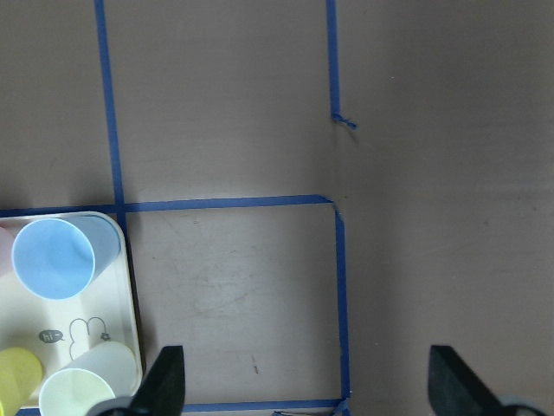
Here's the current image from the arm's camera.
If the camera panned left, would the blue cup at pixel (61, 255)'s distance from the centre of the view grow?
no
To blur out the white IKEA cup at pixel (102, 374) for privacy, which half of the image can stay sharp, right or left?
right
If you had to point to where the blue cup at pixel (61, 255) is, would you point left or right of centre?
left
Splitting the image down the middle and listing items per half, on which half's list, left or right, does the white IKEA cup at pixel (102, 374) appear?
left
